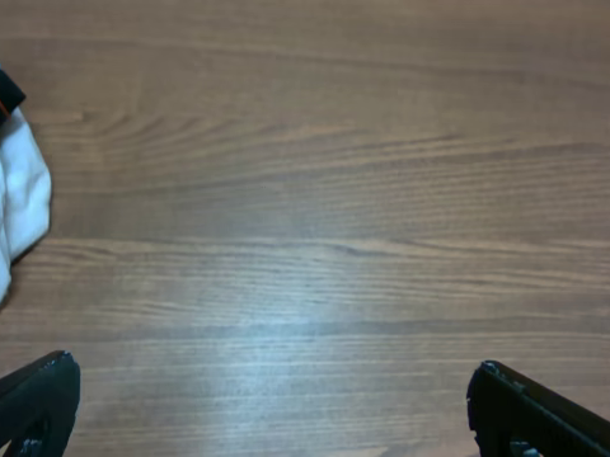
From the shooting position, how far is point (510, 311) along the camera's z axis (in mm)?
372

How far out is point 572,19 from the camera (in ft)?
1.889

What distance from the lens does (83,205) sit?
31.9 cm

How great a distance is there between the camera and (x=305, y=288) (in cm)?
33.5

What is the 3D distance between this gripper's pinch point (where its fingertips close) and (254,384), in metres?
0.219

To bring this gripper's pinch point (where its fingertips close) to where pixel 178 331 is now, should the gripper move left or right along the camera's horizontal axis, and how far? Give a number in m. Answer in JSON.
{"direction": "left", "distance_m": 0.086}

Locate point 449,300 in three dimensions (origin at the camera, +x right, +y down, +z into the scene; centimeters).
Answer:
(12.3, 6.2, 36.2)

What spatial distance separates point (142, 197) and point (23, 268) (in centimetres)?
10.2

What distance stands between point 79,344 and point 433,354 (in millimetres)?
269

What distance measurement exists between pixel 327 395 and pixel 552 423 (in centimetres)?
25.4

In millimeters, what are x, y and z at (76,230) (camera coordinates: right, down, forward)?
(-178, 1, 309)

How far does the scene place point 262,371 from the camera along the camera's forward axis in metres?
0.302

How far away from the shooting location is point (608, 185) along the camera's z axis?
462mm

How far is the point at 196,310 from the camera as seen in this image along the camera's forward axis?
12.12 inches

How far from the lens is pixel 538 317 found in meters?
0.375

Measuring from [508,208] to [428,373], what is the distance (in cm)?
19.0

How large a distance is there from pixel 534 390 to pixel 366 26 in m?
0.482

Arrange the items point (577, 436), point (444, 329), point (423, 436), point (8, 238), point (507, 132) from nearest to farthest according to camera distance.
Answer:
point (577, 436), point (8, 238), point (423, 436), point (444, 329), point (507, 132)

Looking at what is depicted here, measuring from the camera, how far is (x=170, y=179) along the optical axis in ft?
1.135

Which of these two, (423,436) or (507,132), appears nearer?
(423,436)

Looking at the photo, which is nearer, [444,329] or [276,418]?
[276,418]

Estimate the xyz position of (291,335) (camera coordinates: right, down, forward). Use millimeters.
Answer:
(-11, 83, 317)

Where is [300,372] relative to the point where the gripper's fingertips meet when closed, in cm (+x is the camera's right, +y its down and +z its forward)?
(0.4, 7.4, 21.3)

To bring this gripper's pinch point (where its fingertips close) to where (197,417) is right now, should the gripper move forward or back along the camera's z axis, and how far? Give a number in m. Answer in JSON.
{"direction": "forward", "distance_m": 0.185}

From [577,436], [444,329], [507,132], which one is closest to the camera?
[577,436]

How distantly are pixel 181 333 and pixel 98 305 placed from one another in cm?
6.4
